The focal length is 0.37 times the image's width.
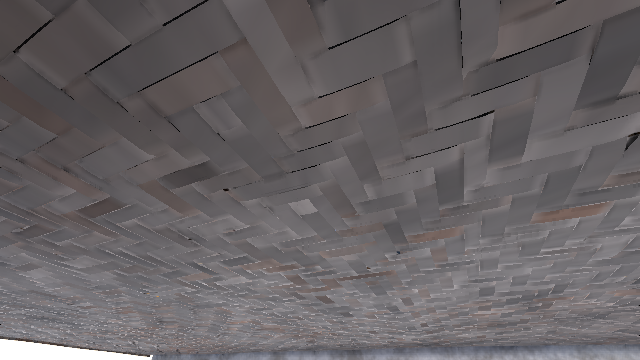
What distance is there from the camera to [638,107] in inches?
7.56

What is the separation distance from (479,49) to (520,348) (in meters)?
1.42

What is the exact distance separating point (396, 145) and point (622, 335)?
1.24 m

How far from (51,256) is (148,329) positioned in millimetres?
776

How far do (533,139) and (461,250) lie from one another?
8.93 inches

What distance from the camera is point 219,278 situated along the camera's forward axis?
1.680 feet

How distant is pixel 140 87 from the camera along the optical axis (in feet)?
0.61

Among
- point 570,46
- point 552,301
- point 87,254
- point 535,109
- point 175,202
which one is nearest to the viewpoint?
point 570,46

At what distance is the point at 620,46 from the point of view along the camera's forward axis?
0.16m

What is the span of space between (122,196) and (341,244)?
0.29 m

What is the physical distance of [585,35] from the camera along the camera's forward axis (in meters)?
0.15

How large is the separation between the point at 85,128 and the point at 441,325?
96.8cm

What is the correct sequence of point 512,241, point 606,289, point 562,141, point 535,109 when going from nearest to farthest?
point 535,109 < point 562,141 < point 512,241 < point 606,289

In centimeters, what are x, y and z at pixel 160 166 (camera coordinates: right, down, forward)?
(-16.0, -1.4, 25.5)

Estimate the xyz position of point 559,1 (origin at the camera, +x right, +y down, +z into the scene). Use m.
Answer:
(0.135, -0.101, 0.143)

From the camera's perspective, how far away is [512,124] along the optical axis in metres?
0.21

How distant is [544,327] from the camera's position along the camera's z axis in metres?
0.78

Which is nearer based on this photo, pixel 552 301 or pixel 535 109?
pixel 535 109

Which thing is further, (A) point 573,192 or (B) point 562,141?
(A) point 573,192

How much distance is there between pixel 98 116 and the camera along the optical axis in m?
0.21

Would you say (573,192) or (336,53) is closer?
(336,53)

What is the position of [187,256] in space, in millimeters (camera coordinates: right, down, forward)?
(-224, 129, 429)

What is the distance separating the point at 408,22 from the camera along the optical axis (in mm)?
152
